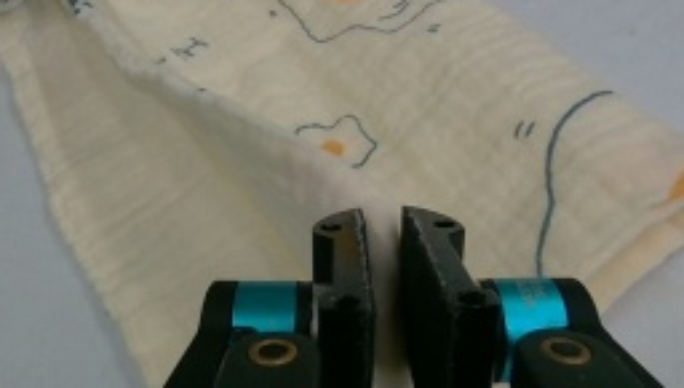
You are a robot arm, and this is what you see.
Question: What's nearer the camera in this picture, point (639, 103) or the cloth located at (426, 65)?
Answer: point (639, 103)

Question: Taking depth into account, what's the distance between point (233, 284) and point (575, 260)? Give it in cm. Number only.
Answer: 9.7

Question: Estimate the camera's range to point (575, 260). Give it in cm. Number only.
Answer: 14.7

